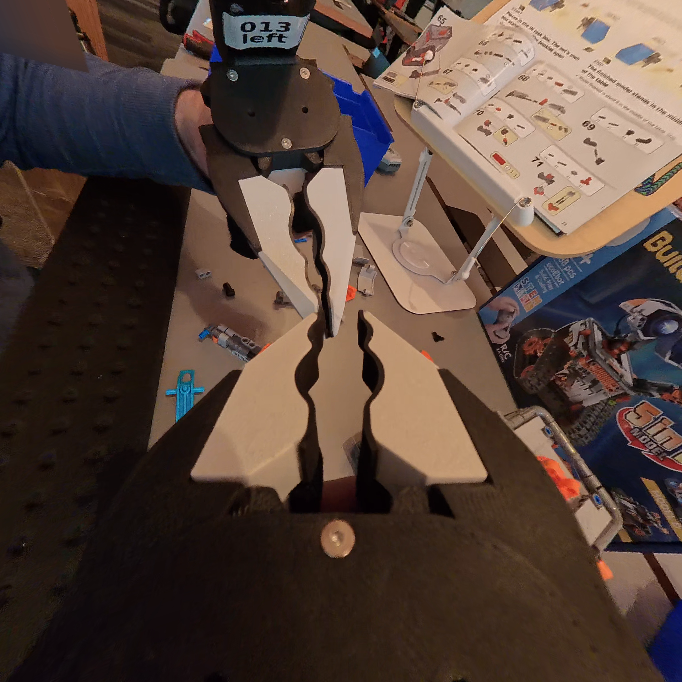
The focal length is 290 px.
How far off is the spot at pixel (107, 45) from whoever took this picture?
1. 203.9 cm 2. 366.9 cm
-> 1
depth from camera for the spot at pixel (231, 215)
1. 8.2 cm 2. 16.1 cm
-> 2
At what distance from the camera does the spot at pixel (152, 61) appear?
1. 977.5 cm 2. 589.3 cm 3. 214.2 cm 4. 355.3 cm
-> 3
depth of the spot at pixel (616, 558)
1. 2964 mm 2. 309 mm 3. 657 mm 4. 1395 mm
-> 2
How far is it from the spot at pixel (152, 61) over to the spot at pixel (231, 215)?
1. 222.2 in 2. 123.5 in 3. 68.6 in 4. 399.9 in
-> 2
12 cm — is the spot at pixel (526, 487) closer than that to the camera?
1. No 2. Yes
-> 2
